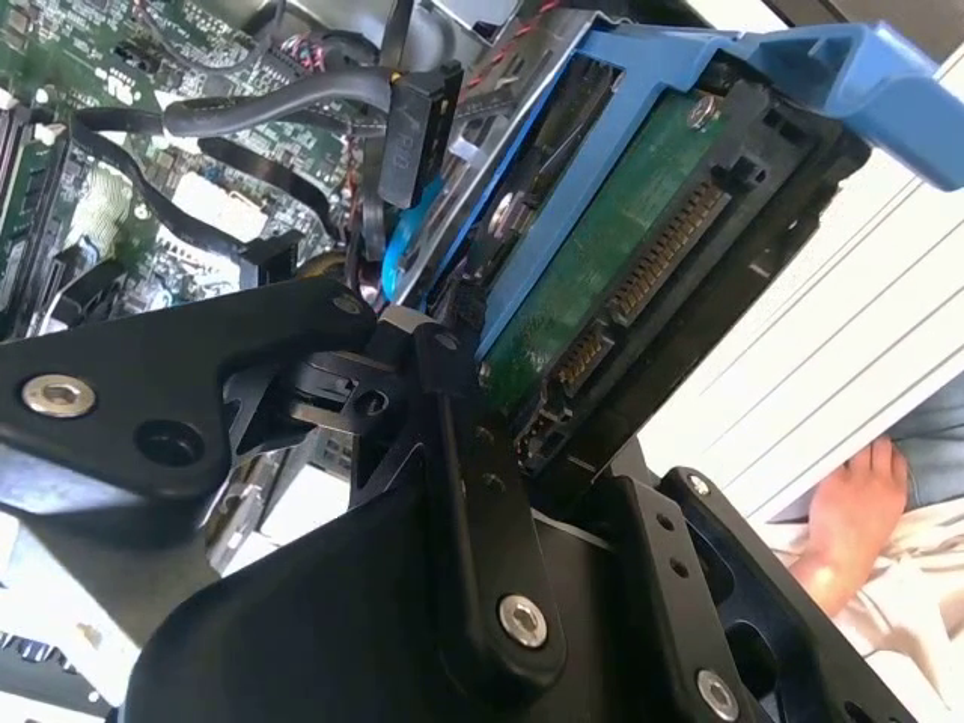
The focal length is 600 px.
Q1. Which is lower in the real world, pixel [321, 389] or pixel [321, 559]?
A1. pixel [321, 389]

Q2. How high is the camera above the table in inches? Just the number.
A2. 12.6

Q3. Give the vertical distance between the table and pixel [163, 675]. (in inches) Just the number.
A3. 11.4

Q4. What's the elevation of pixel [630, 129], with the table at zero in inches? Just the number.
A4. 8.0

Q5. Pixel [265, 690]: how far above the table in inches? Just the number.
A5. 11.4

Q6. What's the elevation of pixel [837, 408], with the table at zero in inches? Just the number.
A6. 0.0

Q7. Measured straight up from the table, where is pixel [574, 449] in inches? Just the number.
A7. 9.3

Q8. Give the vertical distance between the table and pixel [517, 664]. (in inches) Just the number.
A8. 11.3

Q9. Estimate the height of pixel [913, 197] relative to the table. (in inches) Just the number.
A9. 0.0

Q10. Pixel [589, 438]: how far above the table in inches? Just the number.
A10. 9.3

